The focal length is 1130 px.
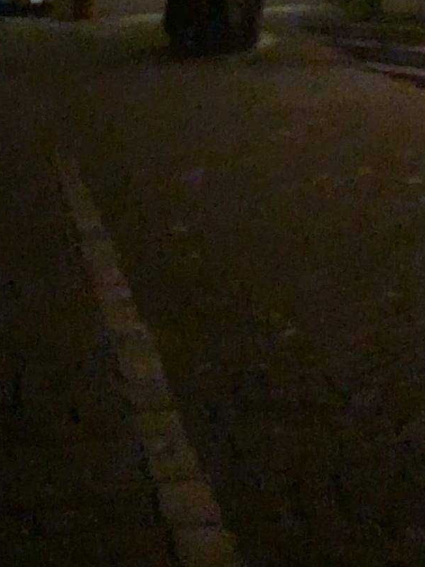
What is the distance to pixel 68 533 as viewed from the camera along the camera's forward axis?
101 inches

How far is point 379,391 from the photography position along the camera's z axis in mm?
3387

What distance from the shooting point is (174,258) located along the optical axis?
182 inches

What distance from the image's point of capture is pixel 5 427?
3081 mm

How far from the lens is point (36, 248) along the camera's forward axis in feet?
15.5

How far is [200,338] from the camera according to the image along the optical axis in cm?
381

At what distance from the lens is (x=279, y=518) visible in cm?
268

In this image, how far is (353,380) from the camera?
11.4ft
